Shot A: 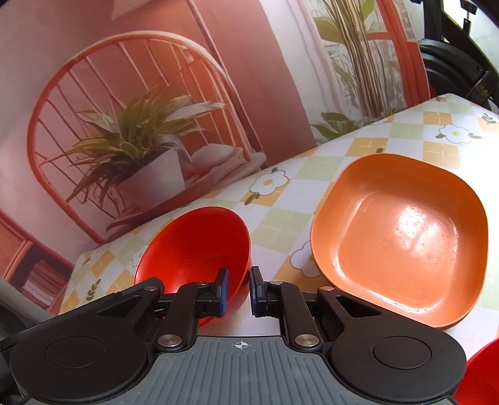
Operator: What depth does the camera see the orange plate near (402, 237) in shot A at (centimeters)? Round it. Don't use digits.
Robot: sixteen centimetres
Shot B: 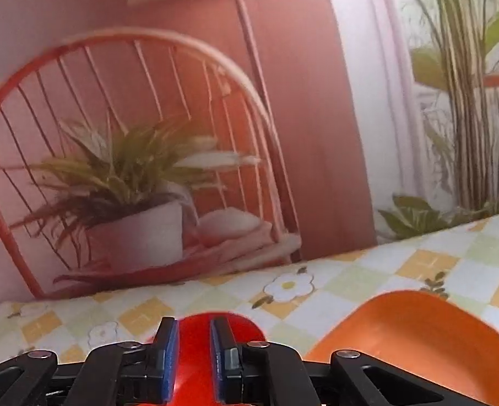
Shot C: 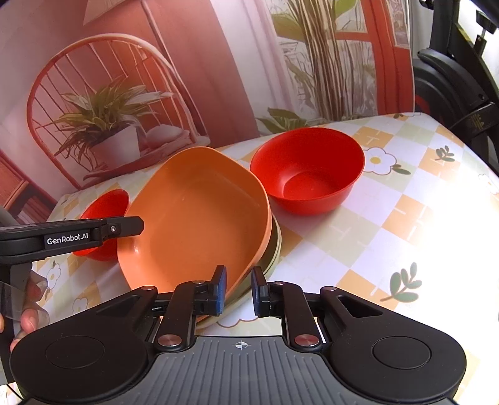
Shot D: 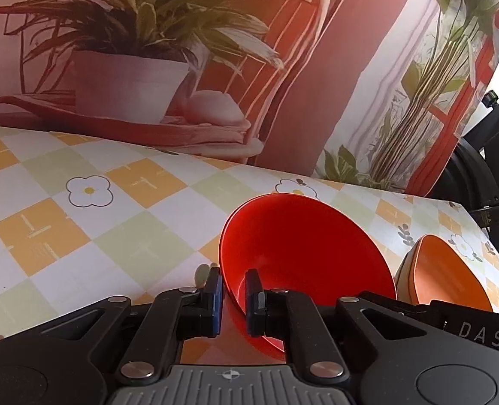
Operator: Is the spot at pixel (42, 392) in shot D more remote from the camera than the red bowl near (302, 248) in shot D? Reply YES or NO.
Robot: NO
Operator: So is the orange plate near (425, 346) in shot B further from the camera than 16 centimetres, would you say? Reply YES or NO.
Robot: YES
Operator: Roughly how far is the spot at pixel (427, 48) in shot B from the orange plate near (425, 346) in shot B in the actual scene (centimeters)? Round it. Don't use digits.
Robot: thirty-nine centimetres
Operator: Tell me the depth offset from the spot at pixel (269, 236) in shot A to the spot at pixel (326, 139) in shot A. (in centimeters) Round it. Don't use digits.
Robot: twenty-one centimetres
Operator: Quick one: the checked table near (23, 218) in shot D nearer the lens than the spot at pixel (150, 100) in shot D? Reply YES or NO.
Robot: YES
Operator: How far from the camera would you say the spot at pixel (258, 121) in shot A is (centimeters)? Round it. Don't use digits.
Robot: forty-three centimetres
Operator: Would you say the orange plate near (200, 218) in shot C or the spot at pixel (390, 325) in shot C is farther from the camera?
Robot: the orange plate near (200, 218) in shot C
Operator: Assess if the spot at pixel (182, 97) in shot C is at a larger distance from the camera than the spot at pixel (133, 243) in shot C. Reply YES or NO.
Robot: YES
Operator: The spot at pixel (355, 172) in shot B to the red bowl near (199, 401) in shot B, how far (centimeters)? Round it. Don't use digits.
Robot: thirty-seven centimetres
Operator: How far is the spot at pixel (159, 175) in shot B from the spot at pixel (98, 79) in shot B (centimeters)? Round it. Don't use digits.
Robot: fifteen centimetres
